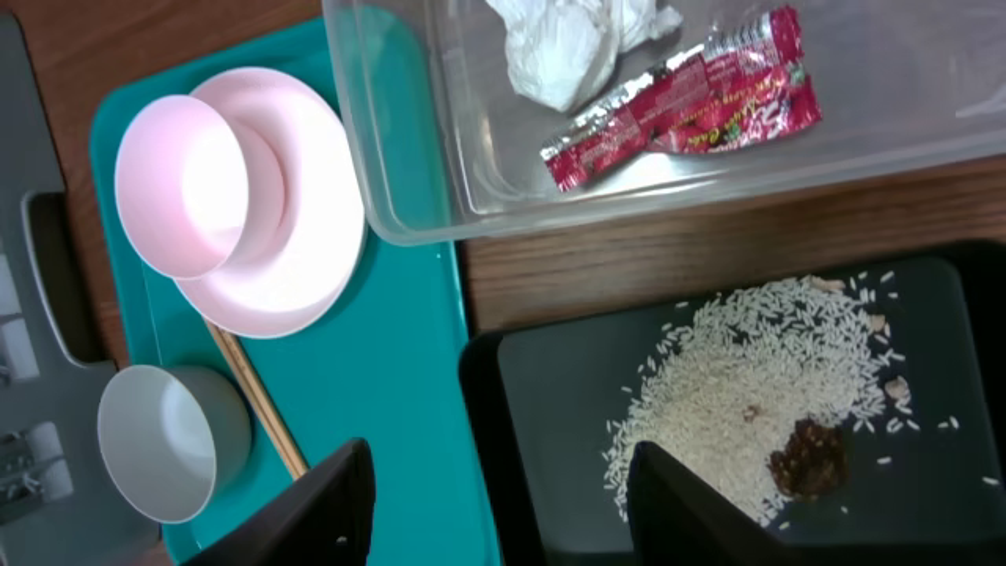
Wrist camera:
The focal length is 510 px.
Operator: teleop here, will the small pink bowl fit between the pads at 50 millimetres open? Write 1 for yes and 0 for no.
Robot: 0
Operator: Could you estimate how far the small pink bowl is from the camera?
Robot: 385 millimetres.
